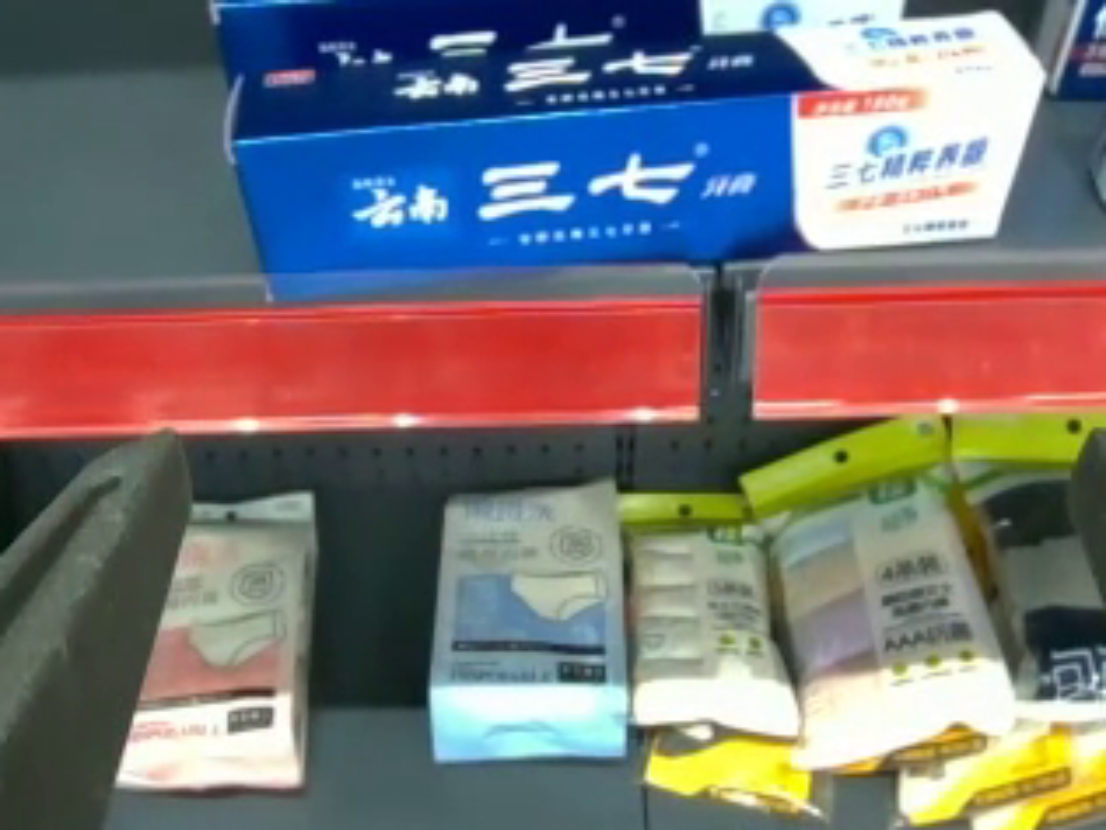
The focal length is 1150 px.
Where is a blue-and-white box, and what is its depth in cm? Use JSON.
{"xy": [813, 138], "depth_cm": 30.3}
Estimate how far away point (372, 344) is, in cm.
33.1
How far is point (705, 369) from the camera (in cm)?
33.7
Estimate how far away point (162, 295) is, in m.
0.331
